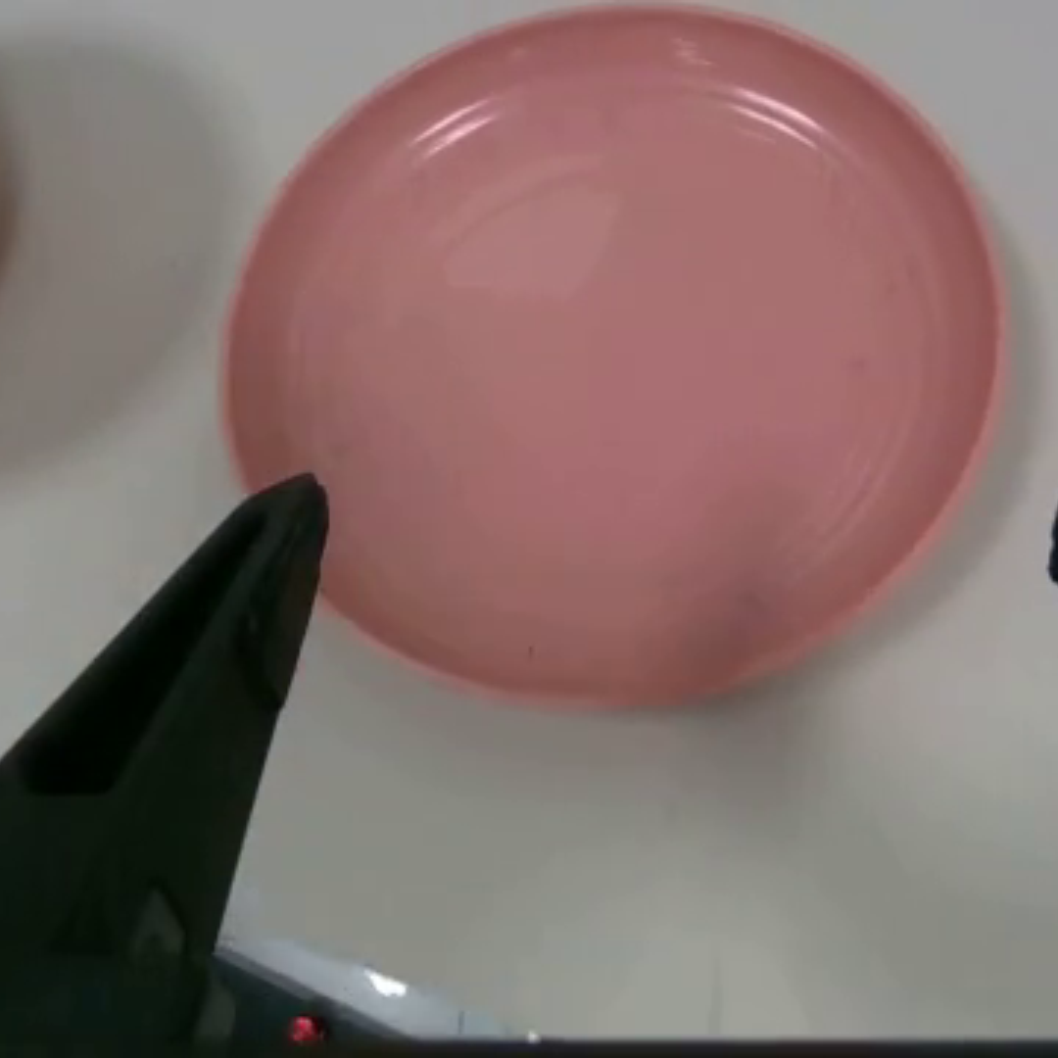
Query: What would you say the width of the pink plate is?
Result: ~0.171 meters
